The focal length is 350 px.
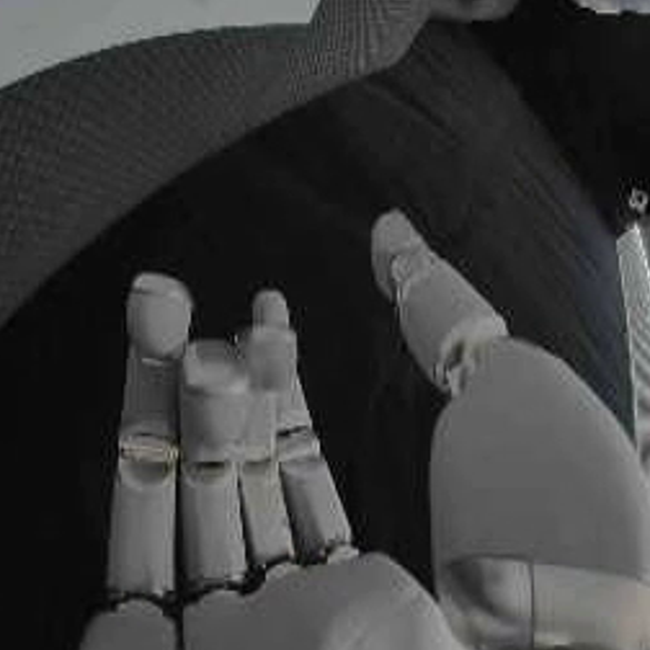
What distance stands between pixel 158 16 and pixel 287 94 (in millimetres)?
270

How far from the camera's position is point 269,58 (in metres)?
0.329

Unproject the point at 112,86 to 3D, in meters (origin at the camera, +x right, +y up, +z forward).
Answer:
(-0.141, 0.126, 0.189)

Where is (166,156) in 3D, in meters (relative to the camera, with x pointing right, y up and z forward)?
(-0.149, 0.127, 0.297)

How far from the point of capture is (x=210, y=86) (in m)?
0.283

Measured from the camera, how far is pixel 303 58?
0.387 m

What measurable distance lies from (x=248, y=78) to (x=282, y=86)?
0.083 metres

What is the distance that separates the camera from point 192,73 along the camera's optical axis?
0.250 meters

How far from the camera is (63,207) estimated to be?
0.214 metres

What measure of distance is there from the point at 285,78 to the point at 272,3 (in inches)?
5.12

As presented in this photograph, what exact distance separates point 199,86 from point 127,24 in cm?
11.0

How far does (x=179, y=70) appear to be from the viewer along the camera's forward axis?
0.235m

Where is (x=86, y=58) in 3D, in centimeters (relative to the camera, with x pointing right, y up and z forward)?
(-13.9, 12.4, 15.6)

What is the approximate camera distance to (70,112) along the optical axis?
0.560 feet

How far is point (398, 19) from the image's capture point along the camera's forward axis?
0.535 metres

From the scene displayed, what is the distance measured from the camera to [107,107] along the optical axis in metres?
0.196
